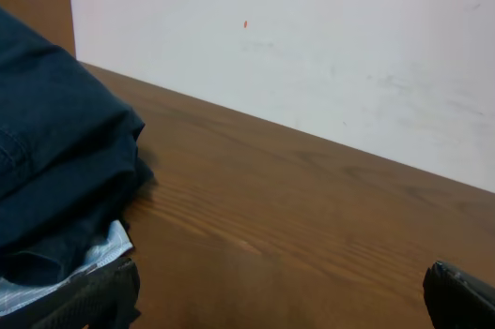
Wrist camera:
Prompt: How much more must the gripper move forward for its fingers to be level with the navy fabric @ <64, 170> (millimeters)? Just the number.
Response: 144

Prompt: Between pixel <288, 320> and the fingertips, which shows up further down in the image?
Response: pixel <288, 320>

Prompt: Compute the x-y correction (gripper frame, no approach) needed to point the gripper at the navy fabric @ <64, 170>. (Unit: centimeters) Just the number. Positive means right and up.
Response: [-17.5, -3.4]

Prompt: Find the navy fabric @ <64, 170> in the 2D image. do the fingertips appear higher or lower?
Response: lower

